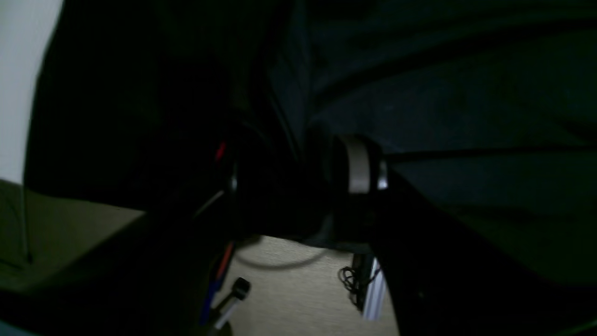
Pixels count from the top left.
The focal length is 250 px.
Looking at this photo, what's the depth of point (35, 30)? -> 0.16 metres.
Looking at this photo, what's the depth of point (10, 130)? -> 0.17 metres.
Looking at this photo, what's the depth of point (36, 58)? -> 0.17 metres.
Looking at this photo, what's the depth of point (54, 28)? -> 0.17 metres.
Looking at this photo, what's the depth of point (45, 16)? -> 0.16 metres.
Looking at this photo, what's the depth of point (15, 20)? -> 0.16 metres.
